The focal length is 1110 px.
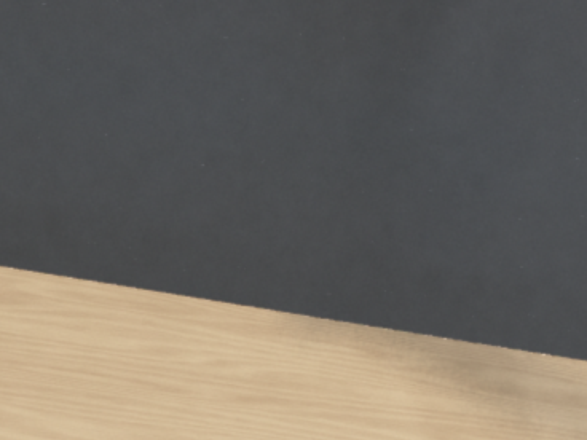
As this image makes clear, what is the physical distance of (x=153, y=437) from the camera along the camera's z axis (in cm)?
57.8

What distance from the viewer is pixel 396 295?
92.2 cm

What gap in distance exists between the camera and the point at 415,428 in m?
0.613

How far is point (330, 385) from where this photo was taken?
62.1cm
